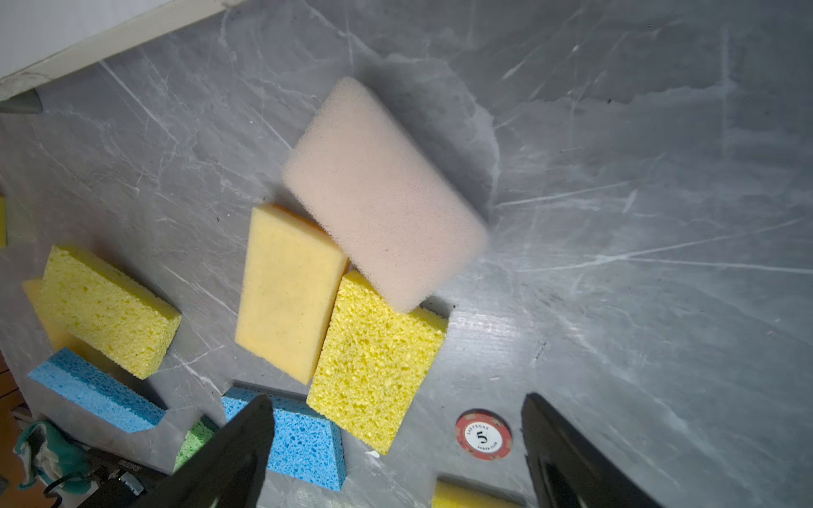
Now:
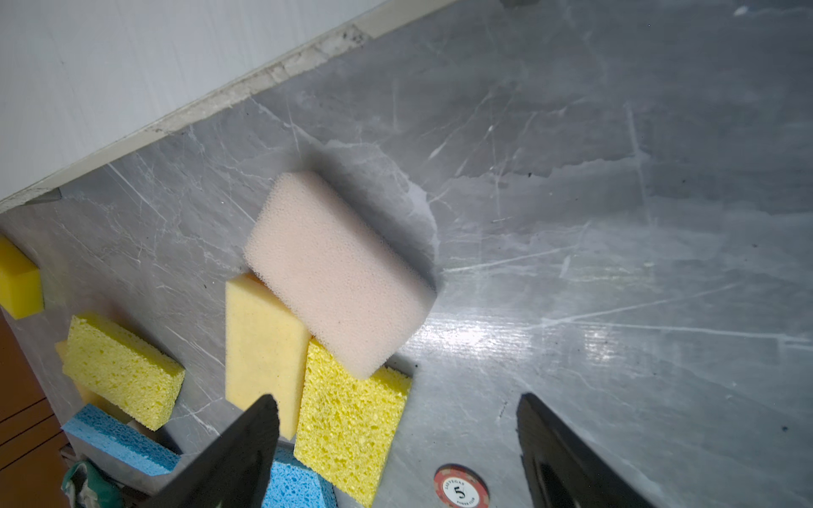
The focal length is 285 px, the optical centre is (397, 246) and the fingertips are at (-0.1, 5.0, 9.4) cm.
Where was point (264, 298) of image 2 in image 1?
[298, 226]
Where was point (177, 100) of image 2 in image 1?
out of view
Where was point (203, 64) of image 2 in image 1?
out of view
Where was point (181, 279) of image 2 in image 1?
[189, 211]
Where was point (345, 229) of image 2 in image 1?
[408, 145]
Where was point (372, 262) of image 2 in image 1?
[434, 183]
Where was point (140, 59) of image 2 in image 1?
out of view
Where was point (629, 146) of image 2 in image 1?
[718, 74]
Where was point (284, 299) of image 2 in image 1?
[324, 224]
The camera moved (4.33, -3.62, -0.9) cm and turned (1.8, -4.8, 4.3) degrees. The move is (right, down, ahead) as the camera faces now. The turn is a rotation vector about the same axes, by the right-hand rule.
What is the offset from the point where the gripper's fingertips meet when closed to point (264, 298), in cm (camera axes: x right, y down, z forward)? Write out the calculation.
Same point in image 1: (298, 226)
Lens distortion: small
Corrected for the turn = (298, 226) rotated by (-1.8, 4.8, -4.3) degrees = (323, 242)
Disparity in x = 323 − 264 = 59 px
Pixels from centre = 323 − 397 = -74 px
Depth = (focal length × move right − pixels from centre × move ahead) / disparity = (285 × 4.33 − (-74) × (-0.9)) / 59 = (1234.05 − 66.6) / 59 = 1167.45 / 59 = 19.8 cm
Right of the camera ≈ -9.1 cm
Down from the camera ≈ 3.4 cm
Offset = (right, down, depth) − fingertips = (-9.1, 3.4, 19.8) − (-0.1, 5.0, 9.4) = (-9.0, -1.6, 10.4) cm
Between the fingers? no
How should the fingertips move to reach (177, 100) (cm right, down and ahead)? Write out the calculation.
Same point in image 1: out of view, so can't triangulate
Depth by eye ≈ 12.0 cm
Right of the camera ≈ -9.3 cm
Down from the camera ≈ -5.7 cm
Offset = (right, down, depth) − fingertips = (-9.3, -5.7, 12.0) − (-0.1, 5.0, 9.4) = (-9.2, -10.7, 2.6) cm
Between the fingers? no
